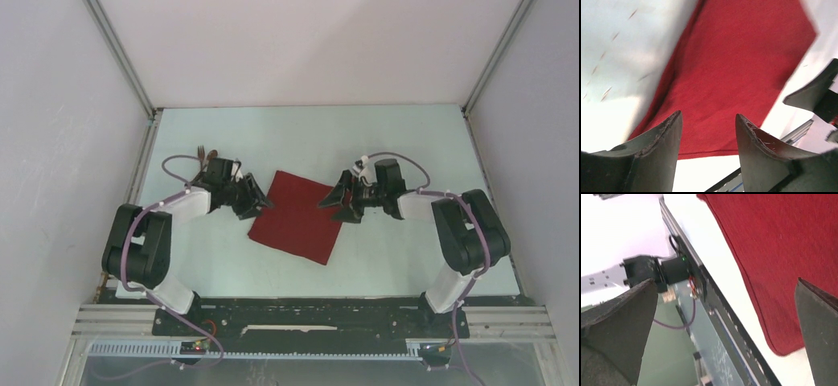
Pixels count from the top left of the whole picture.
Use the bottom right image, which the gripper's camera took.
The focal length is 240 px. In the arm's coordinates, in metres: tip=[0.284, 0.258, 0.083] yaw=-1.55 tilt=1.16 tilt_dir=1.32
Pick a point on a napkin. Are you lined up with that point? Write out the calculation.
Napkin: at (835, 205)
Going straight down, the gripper lands at: (815, 254)
Error right in the image ≈ 0.006 m
Error up in the image ≈ 0.042 m
Image right, in the arm's axes = (cos(yaw), sin(yaw)) = (cos(-1.55), sin(-1.55)) = (0.021, -1.000)
Image up, in the arm's axes = (-sin(yaw), cos(yaw)) = (1.000, 0.021)
Move = error right * image right + error up * image up = 0.006 * (0.021, -1.000) + 0.042 * (1.000, 0.021) = (0.042, -0.005) m
Goal = tip + move = (0.284, 0.258) + (0.042, -0.005) = (0.326, 0.253) m
Length of the move = sqrt(0.042^2 + (-0.005)^2) = 0.042 m
Lined up (within 0.02 m)? 0.042 >= 0.02, so no
